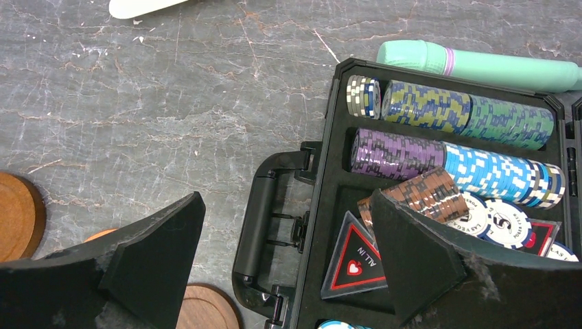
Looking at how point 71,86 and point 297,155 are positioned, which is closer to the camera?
point 297,155

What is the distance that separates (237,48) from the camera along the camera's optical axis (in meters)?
0.339

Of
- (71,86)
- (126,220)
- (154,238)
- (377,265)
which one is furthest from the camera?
(71,86)

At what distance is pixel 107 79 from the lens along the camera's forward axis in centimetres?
32.8

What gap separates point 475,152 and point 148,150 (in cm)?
30.4

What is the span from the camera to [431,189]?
206mm

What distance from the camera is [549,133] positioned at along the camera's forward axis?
24.4cm

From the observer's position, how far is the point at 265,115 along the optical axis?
31.7 centimetres

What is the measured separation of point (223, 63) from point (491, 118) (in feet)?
0.885

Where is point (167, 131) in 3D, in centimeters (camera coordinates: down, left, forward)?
(-3.5, 12.8, 31.2)

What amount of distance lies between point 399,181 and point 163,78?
0.885ft

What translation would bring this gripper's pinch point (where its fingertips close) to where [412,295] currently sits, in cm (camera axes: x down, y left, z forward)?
(2.7, -4.3, -5.0)

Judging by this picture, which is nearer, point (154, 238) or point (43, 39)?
point (154, 238)

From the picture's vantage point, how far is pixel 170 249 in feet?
0.354

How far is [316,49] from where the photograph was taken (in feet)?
1.112

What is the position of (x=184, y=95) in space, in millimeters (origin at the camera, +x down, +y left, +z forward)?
(-76, 115, 323)

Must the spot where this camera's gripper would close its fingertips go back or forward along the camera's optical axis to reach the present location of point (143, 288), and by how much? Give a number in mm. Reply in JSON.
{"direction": "back", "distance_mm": 62}

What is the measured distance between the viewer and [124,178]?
29.9 centimetres

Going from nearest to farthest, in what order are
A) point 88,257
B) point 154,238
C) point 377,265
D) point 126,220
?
point 88,257 → point 154,238 → point 377,265 → point 126,220

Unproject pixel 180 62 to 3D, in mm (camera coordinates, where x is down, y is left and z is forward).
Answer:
(-117, 124, 334)

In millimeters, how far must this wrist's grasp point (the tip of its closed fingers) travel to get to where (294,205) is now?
144

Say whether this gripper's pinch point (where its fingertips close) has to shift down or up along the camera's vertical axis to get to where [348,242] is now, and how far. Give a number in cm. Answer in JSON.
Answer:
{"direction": "down", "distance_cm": 4.5}

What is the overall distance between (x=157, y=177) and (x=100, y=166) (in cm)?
6.1

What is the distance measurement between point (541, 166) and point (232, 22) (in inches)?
13.29

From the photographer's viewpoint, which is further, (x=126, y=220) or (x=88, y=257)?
(x=126, y=220)

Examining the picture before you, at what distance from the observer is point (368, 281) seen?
8.90 inches
